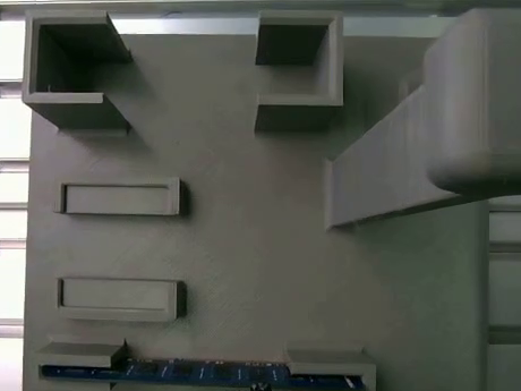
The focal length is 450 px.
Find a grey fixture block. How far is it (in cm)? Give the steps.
Location: (112, 195)
Endpoints: (58, 196), (179, 196)
Apparent size = 179 - 58 = 121 px
Real size ≈ 5.5 cm
Distance from the camera = focal length * real size / apparent size = 450 * 5.5 / 121 = 20.5 cm
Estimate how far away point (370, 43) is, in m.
0.21
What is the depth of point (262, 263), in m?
0.21
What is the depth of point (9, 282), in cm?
22.0
